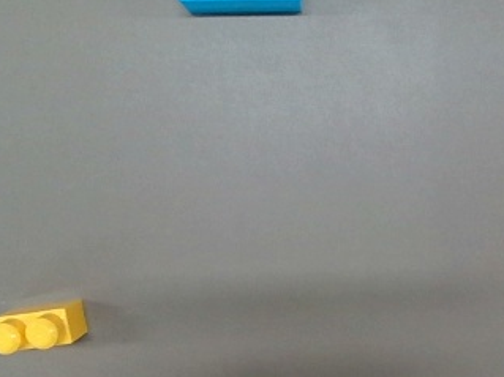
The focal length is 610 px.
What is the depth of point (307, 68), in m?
0.516
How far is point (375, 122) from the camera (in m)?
0.524
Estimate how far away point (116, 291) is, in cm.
54.3
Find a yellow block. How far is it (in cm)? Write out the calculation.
Position in the image: (56, 324)
Edge pixels: (33, 309), (40, 349)
Apparent size = sqrt((40 - 33)^2 + (349 - 309)^2) = 41 px
Actual size: about 3.4 cm
Depth = focal length * actual size / apparent size = 610 * 3.4 / 41 = 50.6 cm
